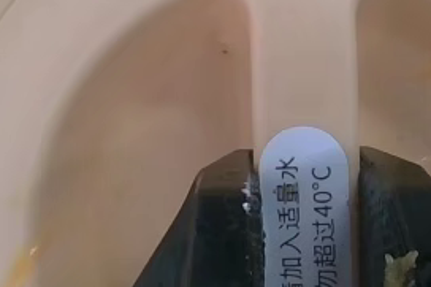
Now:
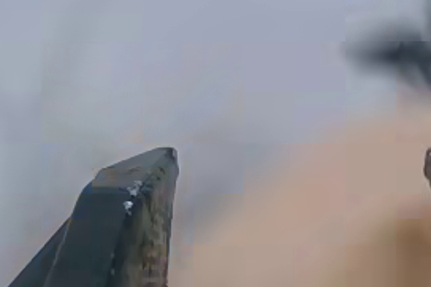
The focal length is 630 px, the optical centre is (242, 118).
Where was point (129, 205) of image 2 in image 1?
on the gripper
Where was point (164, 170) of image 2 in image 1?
on the gripper
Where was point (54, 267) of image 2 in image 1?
on the gripper
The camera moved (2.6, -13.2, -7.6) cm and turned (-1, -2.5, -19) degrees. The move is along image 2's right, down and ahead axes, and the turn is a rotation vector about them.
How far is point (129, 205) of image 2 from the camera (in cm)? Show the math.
In image 1: it moves with the camera, so can't triangulate
Depth ≈ 7.5 cm
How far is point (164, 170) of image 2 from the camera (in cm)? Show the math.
In image 1: it moves with the camera, so can't triangulate
Depth ≈ 9.3 cm
